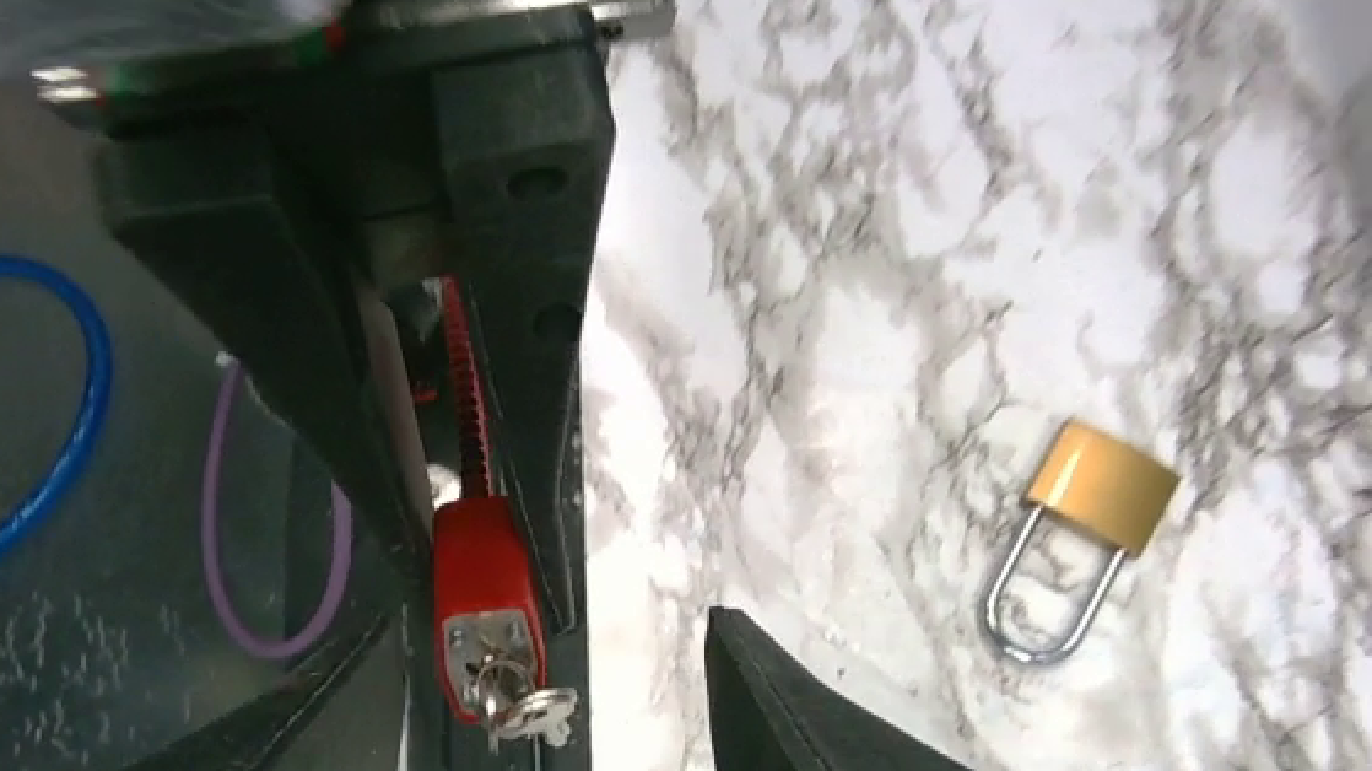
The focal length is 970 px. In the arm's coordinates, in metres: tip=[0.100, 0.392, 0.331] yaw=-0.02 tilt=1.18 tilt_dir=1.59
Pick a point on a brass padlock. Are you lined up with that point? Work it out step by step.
Brass padlock: at (1098, 489)
Going straight down, the gripper lands at: (650, 750)
Offset right in the picture: about 0.211 m
Offset up in the picture: about 0.110 m
Picture right, in the arm's axes = (cos(yaw), sin(yaw)) = (cos(-0.02), sin(-0.02)) = (1.000, -0.020)
Picture up, in the arm's axes = (-sin(yaw), cos(yaw)) = (0.020, 1.000)
Move = offset right * picture right + offset up * picture up = 0.211 * (1.000, -0.020) + 0.110 * (0.020, 1.000) = (0.213, 0.106) m
New position = tip + move = (0.100, 0.392) + (0.213, 0.106) = (0.313, 0.498) m
Distance to move = sqrt(0.213^2 + 0.106^2) = 0.238 m
Lined up (within 0.02 m)? 0.238 >= 0.02, so no
